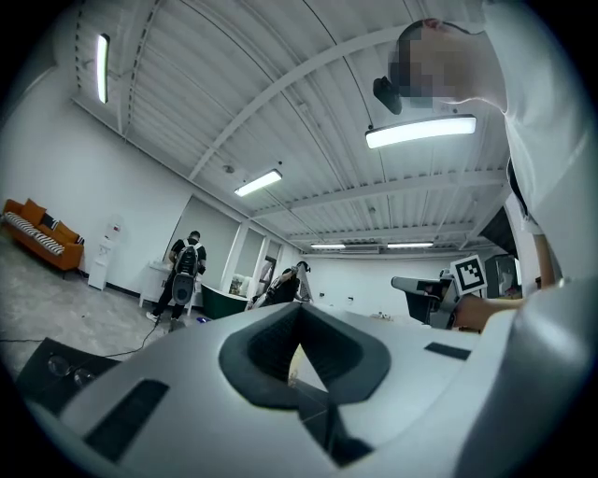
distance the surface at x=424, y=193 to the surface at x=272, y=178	2.6 m.
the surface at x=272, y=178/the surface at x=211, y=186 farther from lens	The surface at x=211, y=186.
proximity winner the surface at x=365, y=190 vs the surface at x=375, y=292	The surface at x=365, y=190.
